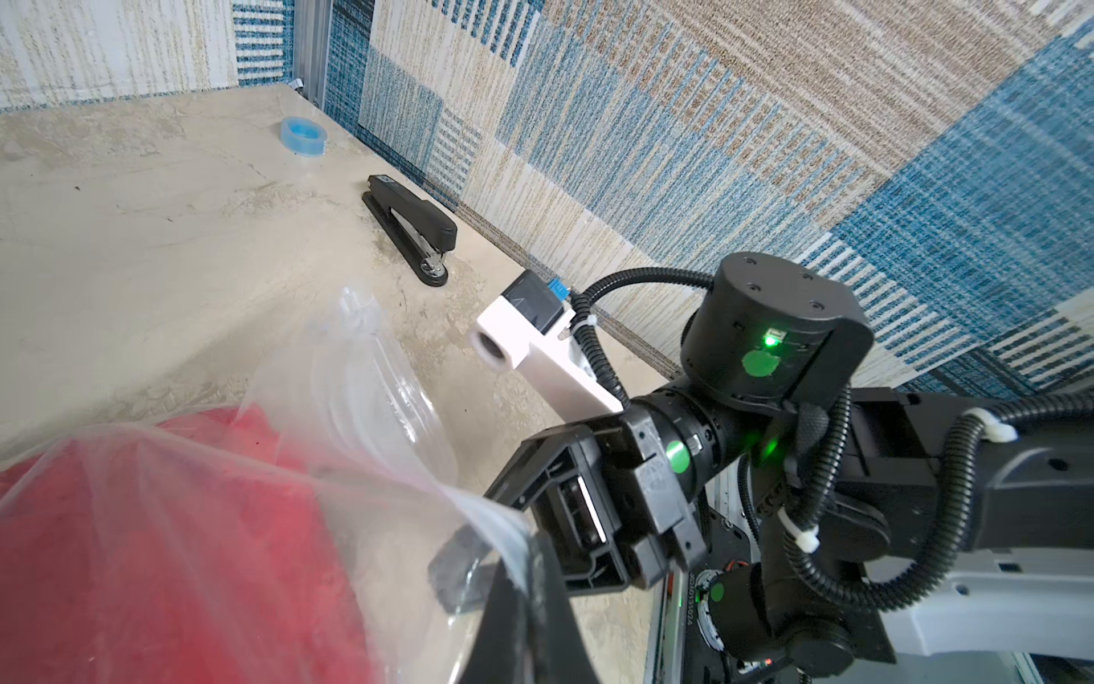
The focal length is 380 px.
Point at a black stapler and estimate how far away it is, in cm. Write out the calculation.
Location: (416, 224)
Edge pixels: (382, 174), (443, 260)
Size in the image = √((443 − 382)² + (260 − 174)²) = 105 px
True size ≈ 13.1 cm
Distance = focal length × true size ÷ size in the image = 380 × 13.1 ÷ 105 = 47.4 cm
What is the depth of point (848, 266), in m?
0.440
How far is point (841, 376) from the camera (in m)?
0.184
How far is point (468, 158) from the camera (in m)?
0.578
